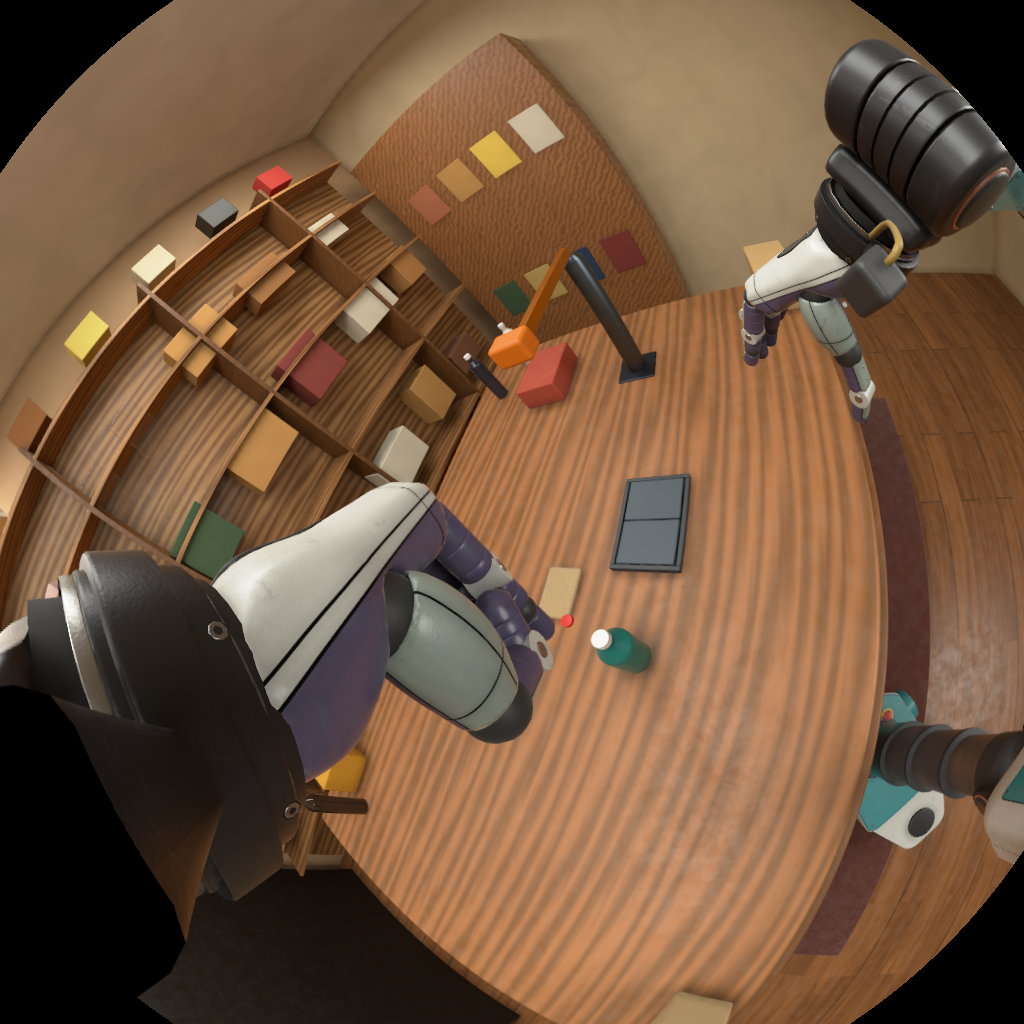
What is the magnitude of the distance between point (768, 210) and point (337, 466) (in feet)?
10.432

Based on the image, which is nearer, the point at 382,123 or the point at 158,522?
the point at 158,522

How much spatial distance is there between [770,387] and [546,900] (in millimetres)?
1414

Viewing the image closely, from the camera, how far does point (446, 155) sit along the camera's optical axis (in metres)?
1.554

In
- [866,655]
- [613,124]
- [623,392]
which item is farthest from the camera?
[613,124]

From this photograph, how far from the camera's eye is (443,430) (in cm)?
247.2

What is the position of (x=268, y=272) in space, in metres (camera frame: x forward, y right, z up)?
(1.339, -1.263, 1.242)

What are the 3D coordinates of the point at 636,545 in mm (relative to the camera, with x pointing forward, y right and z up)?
(848, 298, -80)

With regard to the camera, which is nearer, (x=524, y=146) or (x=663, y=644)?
(x=663, y=644)

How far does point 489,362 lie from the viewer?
262.0 centimetres

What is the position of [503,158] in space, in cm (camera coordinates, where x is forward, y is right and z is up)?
(152.3, -5.2, 215.6)

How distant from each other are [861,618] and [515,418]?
53.76 inches

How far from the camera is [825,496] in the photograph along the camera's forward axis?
2.001 ft

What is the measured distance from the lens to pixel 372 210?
84.44 inches

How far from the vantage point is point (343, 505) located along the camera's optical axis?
1942mm

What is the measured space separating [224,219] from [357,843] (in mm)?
2909

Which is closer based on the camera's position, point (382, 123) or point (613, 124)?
point (613, 124)

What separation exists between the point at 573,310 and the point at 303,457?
7.101 feet

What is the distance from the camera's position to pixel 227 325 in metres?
1.238

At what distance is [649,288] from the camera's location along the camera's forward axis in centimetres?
212.8

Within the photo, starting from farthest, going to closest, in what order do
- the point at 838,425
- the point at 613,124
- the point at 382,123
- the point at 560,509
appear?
the point at 382,123
the point at 613,124
the point at 560,509
the point at 838,425

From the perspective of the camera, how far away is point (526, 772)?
724 mm

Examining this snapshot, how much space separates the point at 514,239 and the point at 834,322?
2644mm
